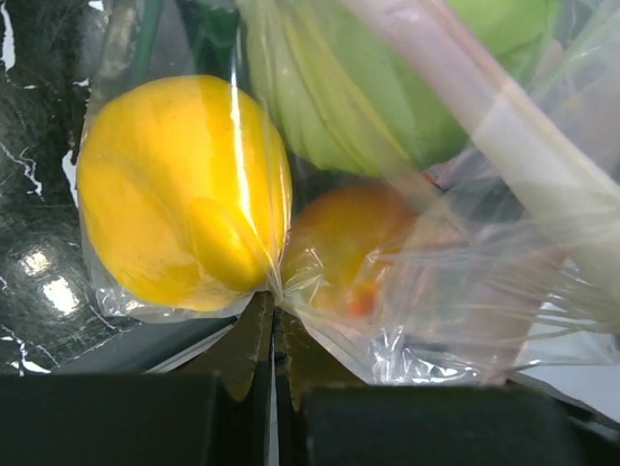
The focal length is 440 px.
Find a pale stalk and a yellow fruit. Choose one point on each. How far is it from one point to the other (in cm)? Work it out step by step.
Pale stalk: at (553, 178), depth ≈ 11.8 cm
Yellow fruit: at (185, 178), depth ≈ 12.0 cm
Offset across the image ≈ 10.1 cm
Depth offset = 12.0 - 11.8 = 0.2 cm
Distance = √(offset across the image² + depth offset²) = √(10.1² + 0.2²) = 10.1 cm
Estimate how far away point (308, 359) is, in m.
0.09
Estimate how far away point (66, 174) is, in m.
0.17
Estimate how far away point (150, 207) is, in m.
0.13
